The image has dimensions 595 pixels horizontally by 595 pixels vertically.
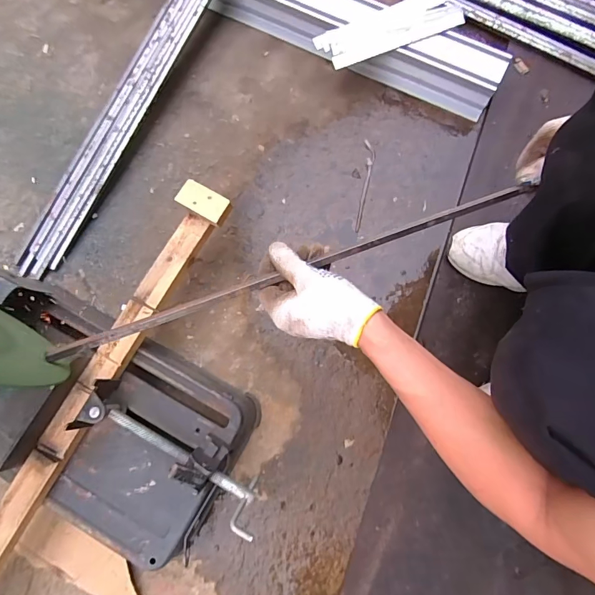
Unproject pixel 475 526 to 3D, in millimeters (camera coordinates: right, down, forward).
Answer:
(265, 340, 592)

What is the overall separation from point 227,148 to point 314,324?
503mm

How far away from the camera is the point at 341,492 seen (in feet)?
2.084

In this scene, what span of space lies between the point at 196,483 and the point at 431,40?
811 millimetres

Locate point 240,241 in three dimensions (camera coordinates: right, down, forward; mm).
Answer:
(-104, -103, 730)

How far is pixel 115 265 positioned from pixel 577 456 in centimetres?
72.1

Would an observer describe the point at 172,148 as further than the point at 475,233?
Yes

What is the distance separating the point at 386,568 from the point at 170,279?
0.538m

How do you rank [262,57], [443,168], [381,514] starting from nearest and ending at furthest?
[381,514] < [443,168] < [262,57]

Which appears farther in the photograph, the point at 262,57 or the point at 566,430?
the point at 262,57

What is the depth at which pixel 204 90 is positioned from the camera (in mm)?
793

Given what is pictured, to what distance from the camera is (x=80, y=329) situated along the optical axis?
643mm

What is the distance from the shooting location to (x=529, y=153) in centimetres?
47.5

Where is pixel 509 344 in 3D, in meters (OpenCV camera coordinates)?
(0.157, 0.035, 0.289)

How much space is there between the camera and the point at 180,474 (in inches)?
19.69

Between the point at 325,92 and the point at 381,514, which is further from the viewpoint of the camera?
the point at 325,92

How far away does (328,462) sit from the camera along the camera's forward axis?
0.643 metres

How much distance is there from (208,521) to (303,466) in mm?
169

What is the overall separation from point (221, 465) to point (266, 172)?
0.515 m

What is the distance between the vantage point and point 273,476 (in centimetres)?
64.7

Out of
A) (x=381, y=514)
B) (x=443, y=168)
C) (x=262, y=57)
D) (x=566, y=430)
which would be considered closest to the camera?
(x=566, y=430)

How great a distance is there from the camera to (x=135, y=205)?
2.492 feet

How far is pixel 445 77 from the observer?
0.710 meters
